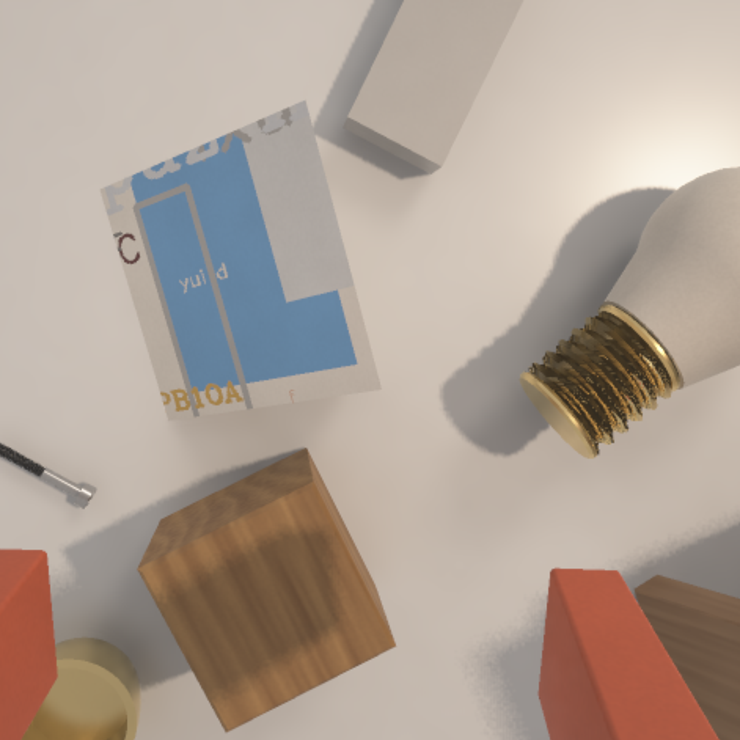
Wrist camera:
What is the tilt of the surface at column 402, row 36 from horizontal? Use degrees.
0 deg
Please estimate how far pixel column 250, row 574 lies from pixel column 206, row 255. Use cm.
6.8 centimetres
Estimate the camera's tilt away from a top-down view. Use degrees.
8 deg
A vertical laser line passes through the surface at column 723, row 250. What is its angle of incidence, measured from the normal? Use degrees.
37 deg
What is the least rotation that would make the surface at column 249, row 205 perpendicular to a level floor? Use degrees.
47 deg
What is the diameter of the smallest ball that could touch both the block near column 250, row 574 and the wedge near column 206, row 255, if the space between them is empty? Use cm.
1.5 centimetres
